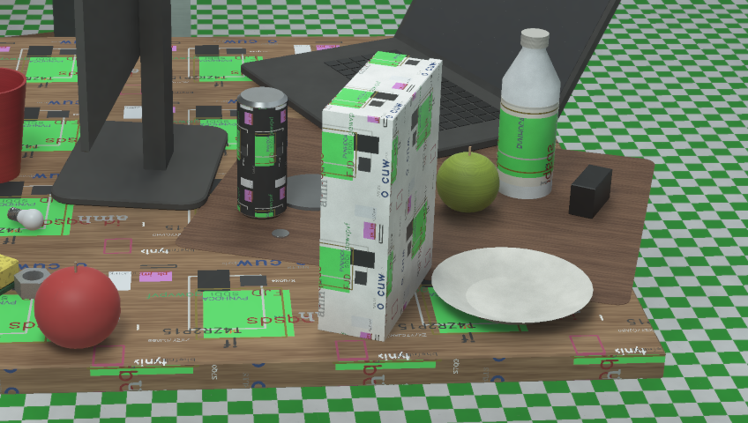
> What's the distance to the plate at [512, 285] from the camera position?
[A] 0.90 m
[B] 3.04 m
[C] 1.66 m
[C]
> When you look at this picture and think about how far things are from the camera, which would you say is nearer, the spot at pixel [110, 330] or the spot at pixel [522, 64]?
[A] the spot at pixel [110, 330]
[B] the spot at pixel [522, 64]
[A]
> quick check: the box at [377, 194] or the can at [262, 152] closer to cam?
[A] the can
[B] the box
[B]
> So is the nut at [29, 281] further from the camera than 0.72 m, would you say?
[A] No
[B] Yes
[B]
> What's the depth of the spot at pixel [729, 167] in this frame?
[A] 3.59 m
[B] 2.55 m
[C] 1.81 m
[A]
